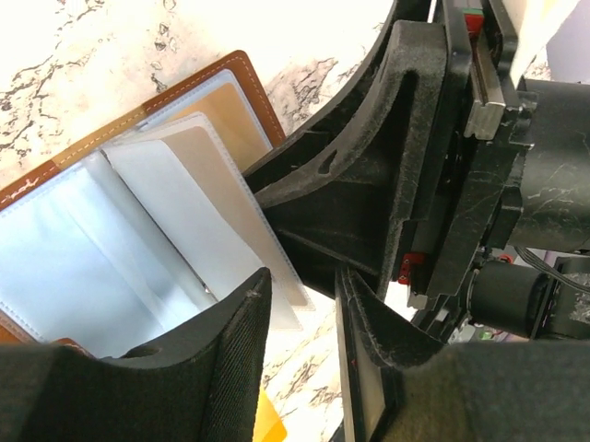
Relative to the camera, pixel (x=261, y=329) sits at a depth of 4.4 inches.
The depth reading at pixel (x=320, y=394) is 10.6 inches.
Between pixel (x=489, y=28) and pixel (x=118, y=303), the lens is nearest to pixel (x=489, y=28).
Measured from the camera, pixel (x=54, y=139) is 6.3 inches away.
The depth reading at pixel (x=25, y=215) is 6.2 inches.
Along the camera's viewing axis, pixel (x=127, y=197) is 7.0 inches out.
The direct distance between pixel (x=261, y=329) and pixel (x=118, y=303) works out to 3.8 inches.
